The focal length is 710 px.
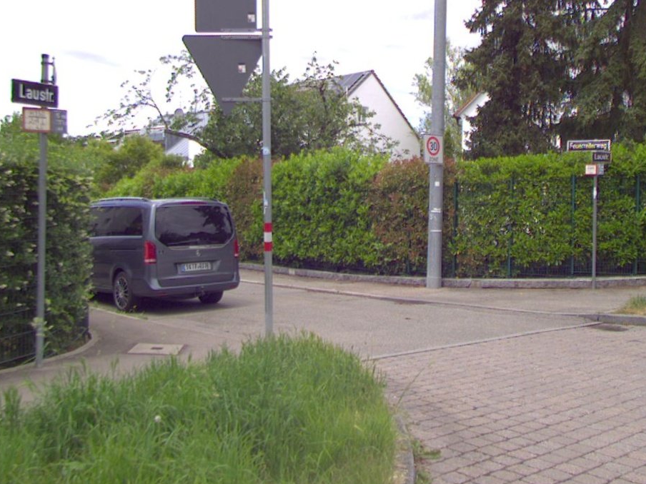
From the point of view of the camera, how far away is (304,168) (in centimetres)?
1862

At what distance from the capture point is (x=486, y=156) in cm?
1477

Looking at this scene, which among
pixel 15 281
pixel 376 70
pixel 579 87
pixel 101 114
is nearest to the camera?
pixel 15 281

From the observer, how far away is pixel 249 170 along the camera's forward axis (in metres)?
20.6

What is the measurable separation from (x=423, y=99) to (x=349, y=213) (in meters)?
27.0

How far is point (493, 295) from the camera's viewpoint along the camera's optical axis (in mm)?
13223

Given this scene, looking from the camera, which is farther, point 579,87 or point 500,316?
point 579,87

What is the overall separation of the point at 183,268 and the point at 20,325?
205 inches

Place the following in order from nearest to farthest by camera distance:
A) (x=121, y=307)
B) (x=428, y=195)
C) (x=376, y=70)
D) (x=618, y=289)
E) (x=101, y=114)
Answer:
(x=121, y=307)
(x=618, y=289)
(x=428, y=195)
(x=101, y=114)
(x=376, y=70)

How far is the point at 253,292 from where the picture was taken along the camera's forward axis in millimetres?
14977

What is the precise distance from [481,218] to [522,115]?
10.0 ft

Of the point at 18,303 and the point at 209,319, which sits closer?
the point at 18,303

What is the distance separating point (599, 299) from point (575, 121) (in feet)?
20.1

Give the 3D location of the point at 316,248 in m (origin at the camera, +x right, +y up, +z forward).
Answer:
(-0.14, -0.15, 18.19)

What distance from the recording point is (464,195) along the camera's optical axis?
14.8 metres

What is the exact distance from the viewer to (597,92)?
15118mm

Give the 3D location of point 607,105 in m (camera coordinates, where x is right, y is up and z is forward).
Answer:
(7.27, 3.37, 17.96)

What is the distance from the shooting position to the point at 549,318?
10817 millimetres

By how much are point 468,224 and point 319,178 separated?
175 inches

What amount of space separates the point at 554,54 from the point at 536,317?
10338 mm

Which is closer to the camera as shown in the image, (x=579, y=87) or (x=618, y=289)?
(x=618, y=289)

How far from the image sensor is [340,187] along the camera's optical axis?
57.1ft

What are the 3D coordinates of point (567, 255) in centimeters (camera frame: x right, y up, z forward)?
(478, -25, 1388)
